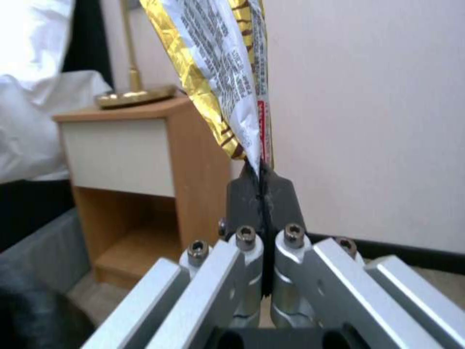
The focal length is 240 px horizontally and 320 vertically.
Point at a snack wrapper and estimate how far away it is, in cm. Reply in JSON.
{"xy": [197, 30], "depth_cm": 12.1}
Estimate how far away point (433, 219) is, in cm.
67.3
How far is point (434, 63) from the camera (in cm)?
59.0
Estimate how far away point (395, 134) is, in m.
0.66
